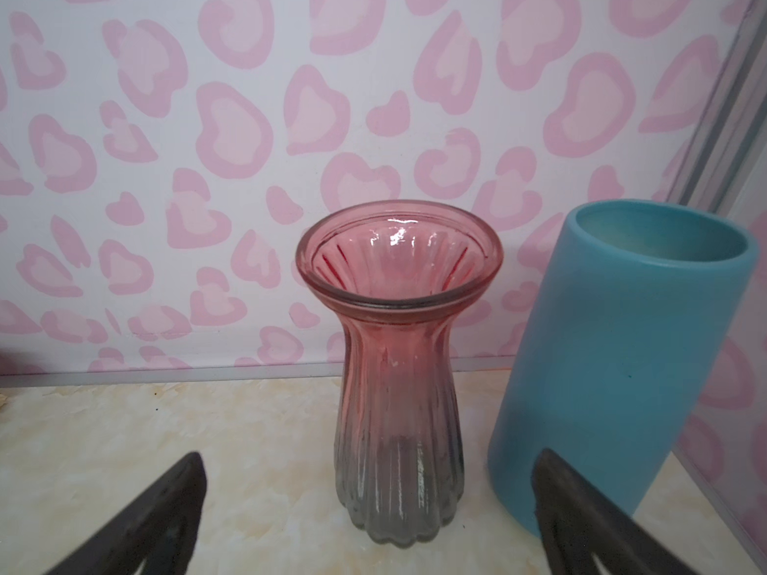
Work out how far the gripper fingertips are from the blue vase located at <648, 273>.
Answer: 13.5 cm.
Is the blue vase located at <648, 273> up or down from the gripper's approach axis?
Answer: Up.
